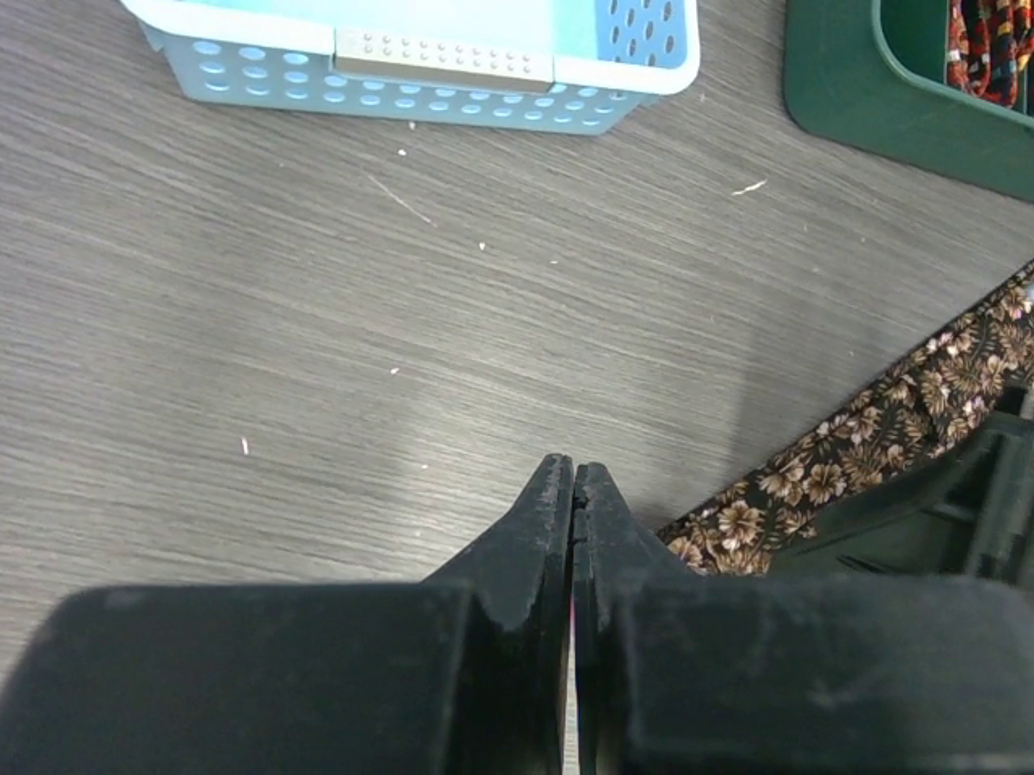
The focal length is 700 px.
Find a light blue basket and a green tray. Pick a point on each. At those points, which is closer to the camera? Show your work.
Light blue basket: pixel (545, 65), depth ≈ 25.8 cm
Green tray: pixel (874, 100), depth ≈ 35.3 cm
Compare the depths: 25.8 < 35.3
Closer: light blue basket
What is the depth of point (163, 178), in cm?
28.6
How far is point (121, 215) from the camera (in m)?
0.28
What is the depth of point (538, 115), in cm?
32.1
